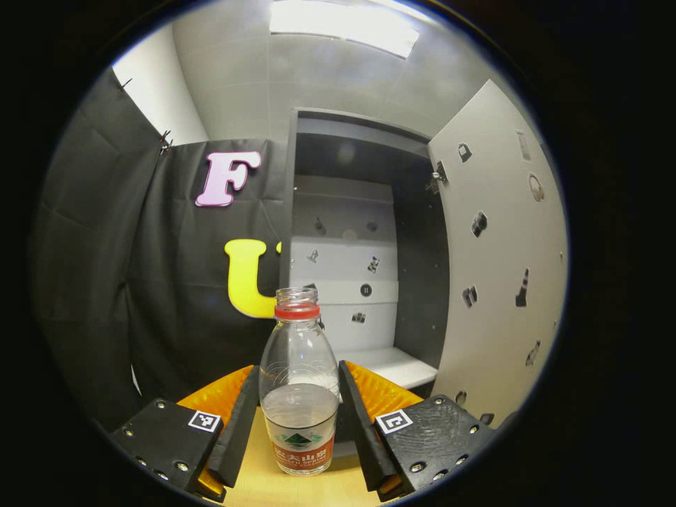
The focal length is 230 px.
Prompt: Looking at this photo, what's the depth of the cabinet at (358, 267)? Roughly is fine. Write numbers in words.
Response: sixty-seven centimetres

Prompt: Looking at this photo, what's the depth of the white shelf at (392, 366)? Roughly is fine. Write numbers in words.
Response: forty-eight centimetres

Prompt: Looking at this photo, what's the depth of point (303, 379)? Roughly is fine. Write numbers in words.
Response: eleven centimetres

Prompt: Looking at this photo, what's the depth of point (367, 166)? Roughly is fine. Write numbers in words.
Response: sixty centimetres

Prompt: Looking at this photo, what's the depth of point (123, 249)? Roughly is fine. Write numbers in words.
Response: sixty-six centimetres

